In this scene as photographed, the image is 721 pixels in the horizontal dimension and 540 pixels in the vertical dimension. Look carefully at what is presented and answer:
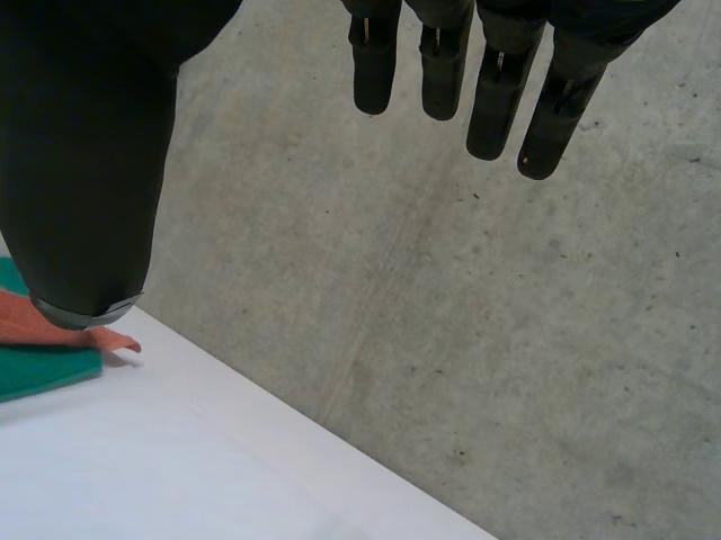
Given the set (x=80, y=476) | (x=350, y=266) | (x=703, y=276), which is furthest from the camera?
(x=350, y=266)

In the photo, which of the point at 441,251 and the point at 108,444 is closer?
the point at 108,444

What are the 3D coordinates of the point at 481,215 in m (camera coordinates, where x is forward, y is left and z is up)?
(0.648, -0.182, 0.075)

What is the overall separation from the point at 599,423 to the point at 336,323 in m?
0.40

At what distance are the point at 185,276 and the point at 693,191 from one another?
805 millimetres

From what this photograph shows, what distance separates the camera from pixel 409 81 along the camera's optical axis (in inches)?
27.66

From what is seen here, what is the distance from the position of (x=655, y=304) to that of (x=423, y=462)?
0.38 metres

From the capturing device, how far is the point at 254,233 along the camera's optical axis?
2.572 feet

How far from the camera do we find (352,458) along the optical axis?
64.9 centimetres

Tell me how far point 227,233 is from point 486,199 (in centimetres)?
45.4

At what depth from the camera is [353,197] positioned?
0.72 metres

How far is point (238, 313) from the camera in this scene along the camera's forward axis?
2.574ft

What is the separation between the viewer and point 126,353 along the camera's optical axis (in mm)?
653

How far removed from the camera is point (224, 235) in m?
0.81

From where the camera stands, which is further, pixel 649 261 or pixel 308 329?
pixel 308 329

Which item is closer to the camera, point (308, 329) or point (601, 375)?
point (601, 375)

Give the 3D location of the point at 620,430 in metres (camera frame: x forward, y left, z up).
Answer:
(0.565, -0.339, -0.211)

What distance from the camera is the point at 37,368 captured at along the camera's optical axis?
50.8 centimetres

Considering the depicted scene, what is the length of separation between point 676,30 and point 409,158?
38.2 cm

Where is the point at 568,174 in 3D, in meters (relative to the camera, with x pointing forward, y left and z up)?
(0.610, -0.292, 0.127)

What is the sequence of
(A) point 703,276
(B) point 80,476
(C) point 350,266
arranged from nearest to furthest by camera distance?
(B) point 80,476 → (A) point 703,276 → (C) point 350,266

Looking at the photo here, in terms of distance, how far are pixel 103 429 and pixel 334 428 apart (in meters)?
0.34

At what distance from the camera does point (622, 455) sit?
562mm
